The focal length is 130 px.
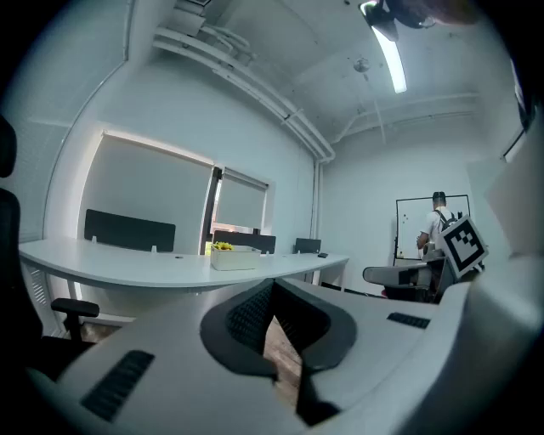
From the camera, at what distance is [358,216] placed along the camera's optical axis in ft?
6.626

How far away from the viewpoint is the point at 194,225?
1.181 meters

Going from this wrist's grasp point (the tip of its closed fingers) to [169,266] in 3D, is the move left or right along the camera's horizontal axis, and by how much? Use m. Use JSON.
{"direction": "left", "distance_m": 0.636}

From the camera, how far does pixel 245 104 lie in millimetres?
1428

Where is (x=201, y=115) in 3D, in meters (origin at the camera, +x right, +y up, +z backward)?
(-0.766, 1.120, -1.078)

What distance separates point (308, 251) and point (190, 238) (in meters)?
1.695

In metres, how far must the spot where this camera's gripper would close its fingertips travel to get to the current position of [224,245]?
0.873

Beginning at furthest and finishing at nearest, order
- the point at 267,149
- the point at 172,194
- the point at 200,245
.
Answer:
the point at 267,149 → the point at 200,245 → the point at 172,194

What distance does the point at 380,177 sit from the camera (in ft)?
5.842

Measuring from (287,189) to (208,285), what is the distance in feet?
5.461

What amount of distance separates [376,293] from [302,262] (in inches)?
65.18

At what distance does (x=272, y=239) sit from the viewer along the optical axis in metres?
1.585

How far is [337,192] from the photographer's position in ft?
7.653

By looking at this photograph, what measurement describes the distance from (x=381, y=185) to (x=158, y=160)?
3.062 m

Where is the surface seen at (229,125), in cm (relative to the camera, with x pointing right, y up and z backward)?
(-51.3, 110.5, -130.1)

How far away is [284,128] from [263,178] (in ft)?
3.550

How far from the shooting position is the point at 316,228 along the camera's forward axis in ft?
7.757

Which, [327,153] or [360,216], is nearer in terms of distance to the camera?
[360,216]

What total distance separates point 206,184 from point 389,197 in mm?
2663

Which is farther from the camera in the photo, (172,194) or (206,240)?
(206,240)

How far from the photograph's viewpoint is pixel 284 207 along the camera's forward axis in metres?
1.870

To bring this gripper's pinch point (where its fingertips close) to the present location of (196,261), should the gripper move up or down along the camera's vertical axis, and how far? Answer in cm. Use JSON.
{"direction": "down", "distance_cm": 28.3}

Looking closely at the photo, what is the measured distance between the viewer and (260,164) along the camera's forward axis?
5.267 feet

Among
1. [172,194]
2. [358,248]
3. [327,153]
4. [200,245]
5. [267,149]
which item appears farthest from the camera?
[327,153]

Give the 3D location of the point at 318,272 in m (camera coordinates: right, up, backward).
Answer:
(0.522, -0.621, -1.338)

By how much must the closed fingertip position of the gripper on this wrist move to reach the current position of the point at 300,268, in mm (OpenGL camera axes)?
(250, -408, -996)
